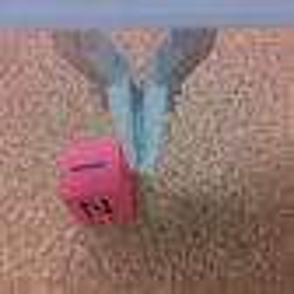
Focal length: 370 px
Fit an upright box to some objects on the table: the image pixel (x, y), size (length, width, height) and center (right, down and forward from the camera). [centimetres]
- pink cube: [96, 180]; [3.5, 3.5, 3.6]; [-2.7, 2.2, 21.8] cm

